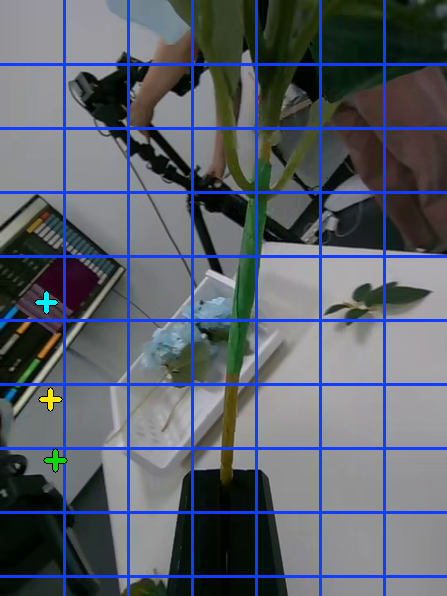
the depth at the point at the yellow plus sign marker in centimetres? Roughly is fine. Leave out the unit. 229
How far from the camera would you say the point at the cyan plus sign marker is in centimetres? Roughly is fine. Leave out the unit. 189
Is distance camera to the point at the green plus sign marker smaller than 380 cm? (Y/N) Y
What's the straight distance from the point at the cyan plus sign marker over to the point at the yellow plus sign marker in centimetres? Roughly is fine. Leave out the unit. 75
